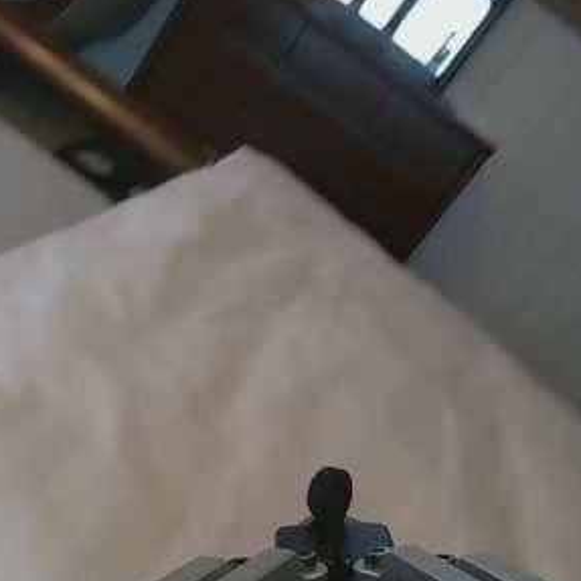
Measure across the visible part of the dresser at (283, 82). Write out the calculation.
True size ≈ 113.6 cm
Endpoints: (172, 16), (461, 187)
Size in the image = √((461 − 172)² + (187 − 16)²) = 336 px
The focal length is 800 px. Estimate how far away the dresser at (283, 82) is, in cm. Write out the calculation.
Depth = focal length × true size ÷ size in the image = 800 × 113.6 ÷ 336 = 270.5 cm
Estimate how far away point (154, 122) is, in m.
1.356
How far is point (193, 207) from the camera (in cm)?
94.6
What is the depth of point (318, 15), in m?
2.623
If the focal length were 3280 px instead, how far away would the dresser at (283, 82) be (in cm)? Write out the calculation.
Depth = focal length × true size ÷ size in the image = 3280 × 113.6 ÷ 336 = 1109.0 cm
